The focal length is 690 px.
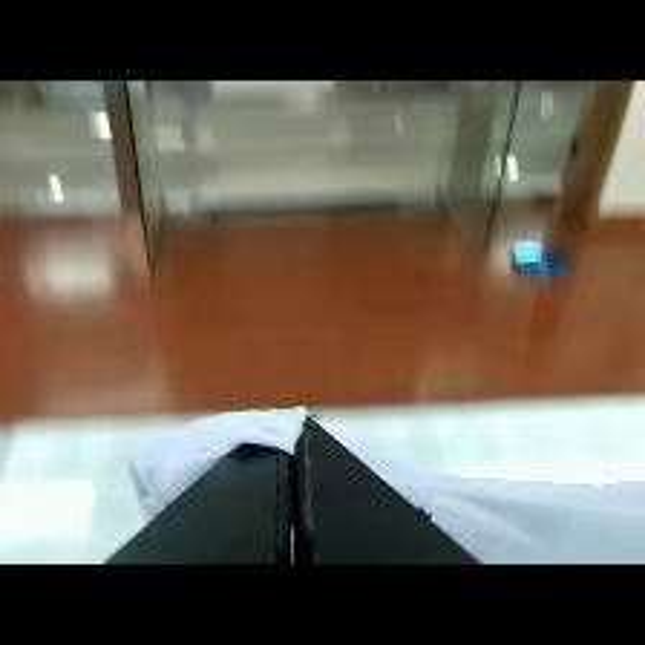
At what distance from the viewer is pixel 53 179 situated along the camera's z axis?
64.76 inches

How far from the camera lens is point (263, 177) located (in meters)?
1.772

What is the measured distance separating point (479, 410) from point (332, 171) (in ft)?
3.329

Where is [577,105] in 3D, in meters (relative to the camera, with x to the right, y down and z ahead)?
(0.720, -0.596, 1.798)

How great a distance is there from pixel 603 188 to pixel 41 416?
162.0cm

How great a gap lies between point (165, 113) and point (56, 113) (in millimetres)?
244

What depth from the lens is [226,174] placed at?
1.747m

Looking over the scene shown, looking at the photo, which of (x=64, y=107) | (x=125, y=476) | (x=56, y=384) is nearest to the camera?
(x=125, y=476)

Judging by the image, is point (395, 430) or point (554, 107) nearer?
point (395, 430)

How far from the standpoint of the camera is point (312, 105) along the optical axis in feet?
5.528

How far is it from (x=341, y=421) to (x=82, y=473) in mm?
338

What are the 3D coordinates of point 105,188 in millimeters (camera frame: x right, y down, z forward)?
(-475, -353, 1681)

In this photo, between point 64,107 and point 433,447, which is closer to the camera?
point 433,447

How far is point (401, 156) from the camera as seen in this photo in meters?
1.821

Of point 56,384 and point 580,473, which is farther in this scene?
point 56,384

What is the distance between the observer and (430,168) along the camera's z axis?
1.857 metres

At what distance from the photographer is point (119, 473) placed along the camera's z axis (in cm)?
84.9

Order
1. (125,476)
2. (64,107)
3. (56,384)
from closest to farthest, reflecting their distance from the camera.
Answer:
(125,476) → (56,384) → (64,107)

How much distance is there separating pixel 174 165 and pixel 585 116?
1084 millimetres

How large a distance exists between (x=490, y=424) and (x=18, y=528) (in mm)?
599

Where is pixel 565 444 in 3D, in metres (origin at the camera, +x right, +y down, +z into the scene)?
(0.344, 0.144, 0.896)

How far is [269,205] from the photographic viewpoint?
1.824 m

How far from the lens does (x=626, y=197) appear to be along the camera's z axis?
1.974m
